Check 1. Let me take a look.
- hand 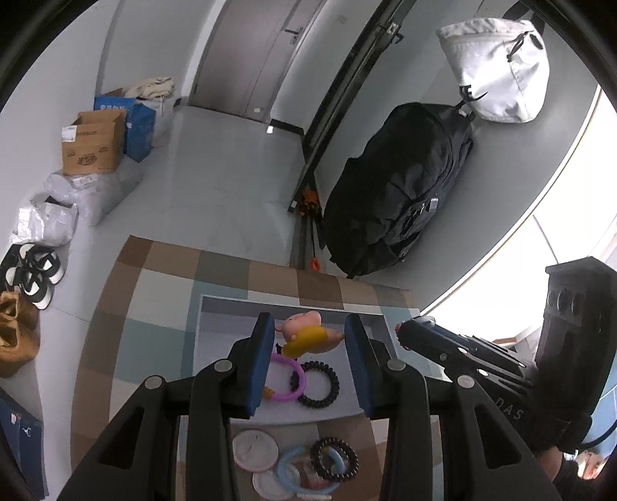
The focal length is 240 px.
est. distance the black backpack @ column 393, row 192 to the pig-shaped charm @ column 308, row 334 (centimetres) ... 39
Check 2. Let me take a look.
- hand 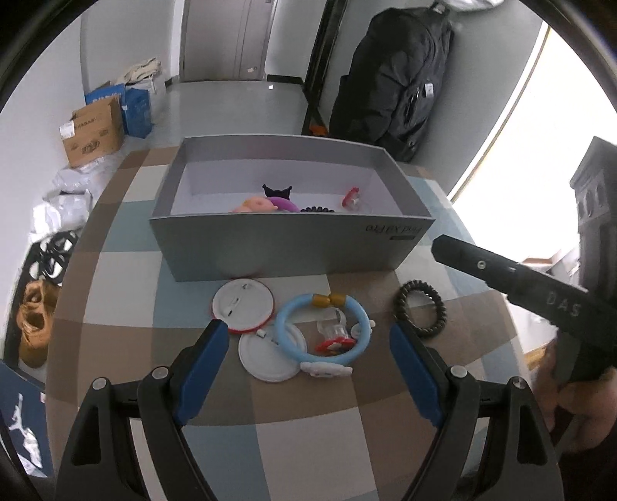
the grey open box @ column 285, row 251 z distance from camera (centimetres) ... 15
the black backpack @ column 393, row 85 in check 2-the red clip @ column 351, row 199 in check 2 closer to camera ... red clip
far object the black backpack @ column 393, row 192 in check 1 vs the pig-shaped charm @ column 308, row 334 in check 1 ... black backpack
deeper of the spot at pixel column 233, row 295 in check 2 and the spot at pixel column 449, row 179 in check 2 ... spot at pixel column 449, row 179 in check 2
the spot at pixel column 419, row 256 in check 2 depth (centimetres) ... 22
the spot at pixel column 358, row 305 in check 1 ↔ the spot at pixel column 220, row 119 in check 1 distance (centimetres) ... 213
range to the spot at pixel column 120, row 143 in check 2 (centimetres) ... 68
